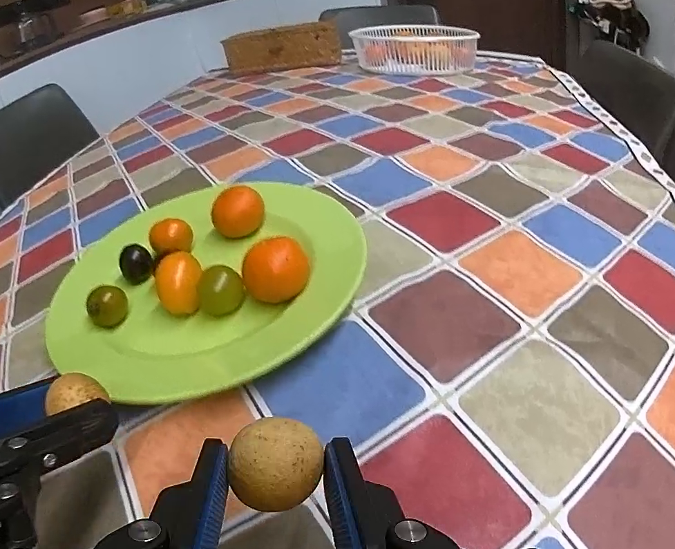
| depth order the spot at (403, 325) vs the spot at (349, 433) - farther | spot at (403, 325) |
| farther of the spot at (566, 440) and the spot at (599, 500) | spot at (566, 440) |
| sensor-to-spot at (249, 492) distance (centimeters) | 10.2 |
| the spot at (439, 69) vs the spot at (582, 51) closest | spot at (439, 69) |
